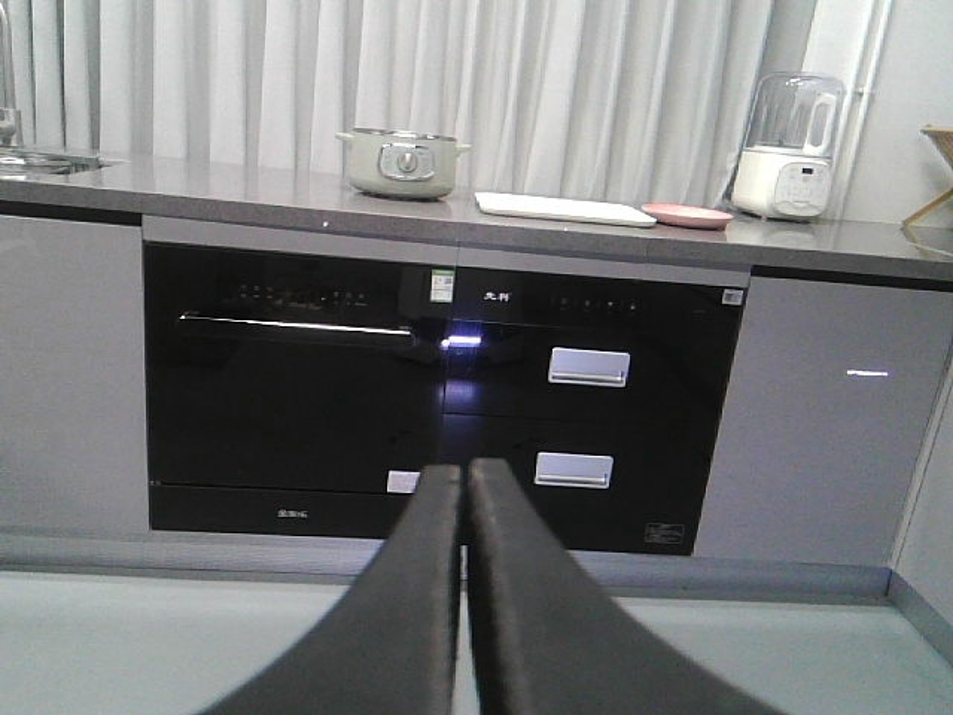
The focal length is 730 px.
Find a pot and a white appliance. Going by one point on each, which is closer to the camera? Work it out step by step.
Pot: at (402, 164), depth ≈ 154.4 cm
White appliance: at (782, 182), depth ≈ 184.2 cm
Compare the depths: 154.4 < 184.2
Answer: pot
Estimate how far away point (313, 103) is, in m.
1.952
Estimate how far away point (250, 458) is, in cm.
153.1
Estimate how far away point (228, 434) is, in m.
1.510
